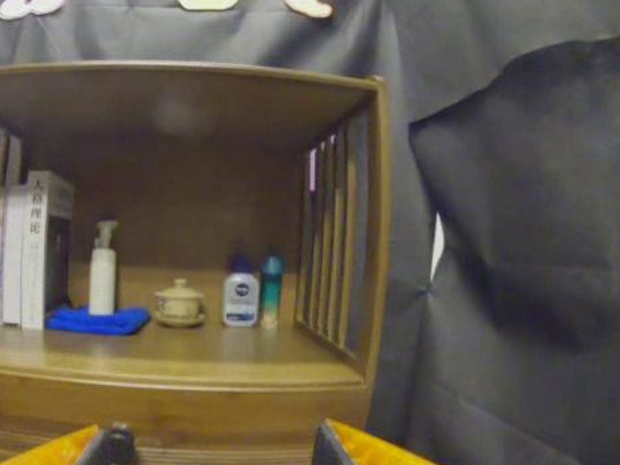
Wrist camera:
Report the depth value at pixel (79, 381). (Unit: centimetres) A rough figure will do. 38cm.
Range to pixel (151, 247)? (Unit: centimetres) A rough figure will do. 73cm.
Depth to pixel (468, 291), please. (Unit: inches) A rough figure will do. 38in.
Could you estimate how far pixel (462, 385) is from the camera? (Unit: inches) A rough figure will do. 36in.
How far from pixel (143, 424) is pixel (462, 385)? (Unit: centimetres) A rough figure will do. 76cm.
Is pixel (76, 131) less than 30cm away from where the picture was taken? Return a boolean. False
